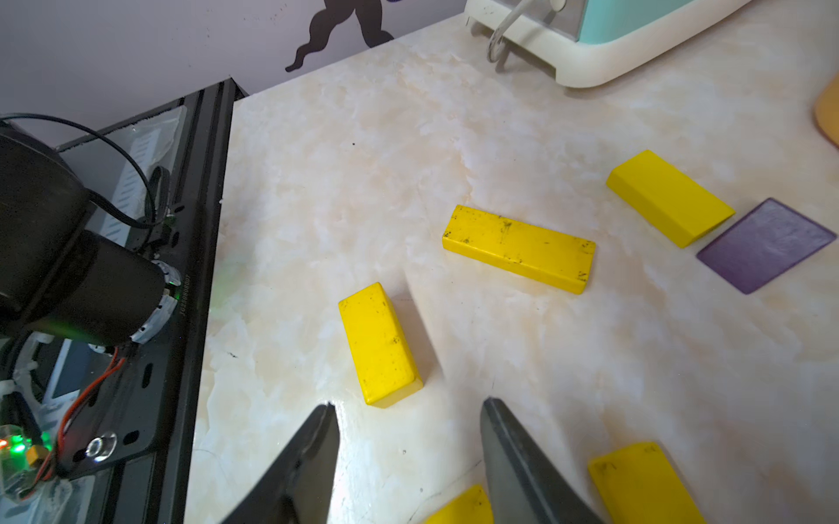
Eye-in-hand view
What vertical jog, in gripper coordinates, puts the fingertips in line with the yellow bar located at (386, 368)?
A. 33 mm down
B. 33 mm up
A.
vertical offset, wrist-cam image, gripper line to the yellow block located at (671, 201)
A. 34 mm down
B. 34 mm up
B.
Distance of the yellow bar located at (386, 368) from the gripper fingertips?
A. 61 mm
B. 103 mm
A.
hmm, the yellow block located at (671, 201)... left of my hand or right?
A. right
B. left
A.
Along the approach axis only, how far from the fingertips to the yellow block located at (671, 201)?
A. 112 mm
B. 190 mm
A.
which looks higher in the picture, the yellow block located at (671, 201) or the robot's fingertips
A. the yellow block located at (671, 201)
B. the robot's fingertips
A.
